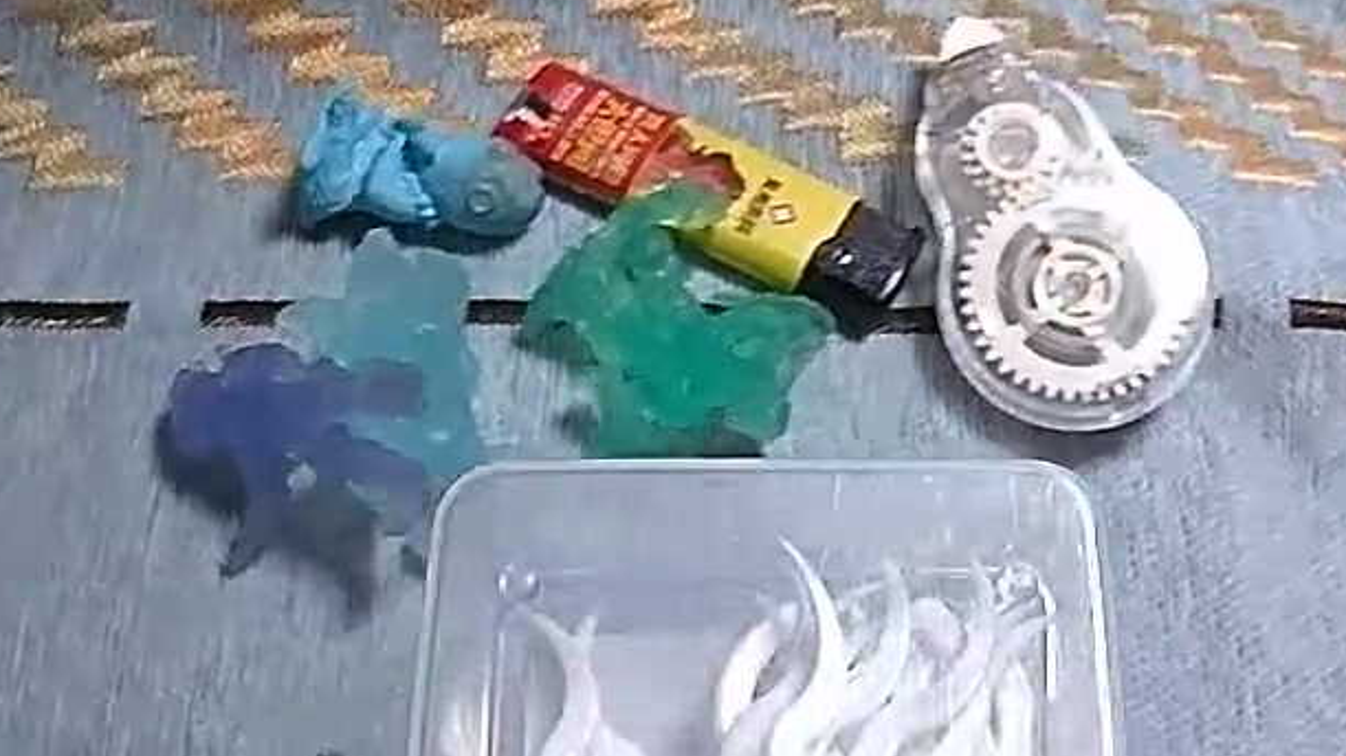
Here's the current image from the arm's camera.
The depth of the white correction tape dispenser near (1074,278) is 22.9 centimetres.
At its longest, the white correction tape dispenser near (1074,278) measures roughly 6.7 centimetres.
